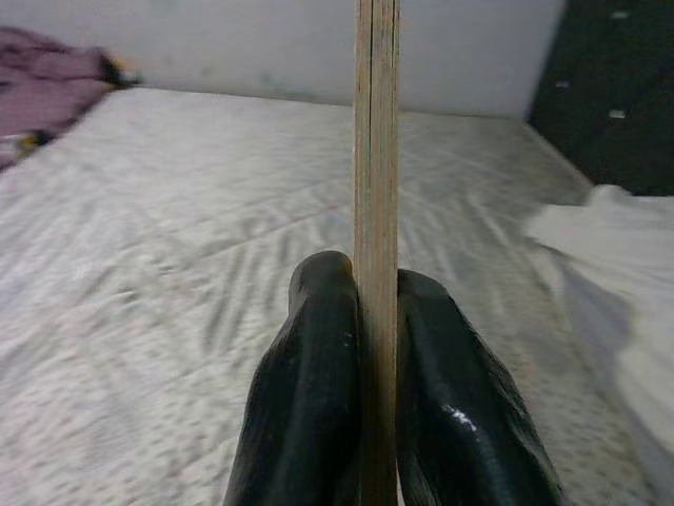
[INFO] the surface at (52, 355) depth (inches): 21
[INFO] sensor-to-surface at (392, 342) distance (inches): 3
[INFO] camera range to the surface at (360, 148) (inches): 3
[INFO] camera-to-surface at (241, 318) distance (inches): 23
[INFO] the surface at (526, 202) depth value (inches): 38
[INFO] the surface at (241, 318) / the surface at (526, 202) distance (inches): 27
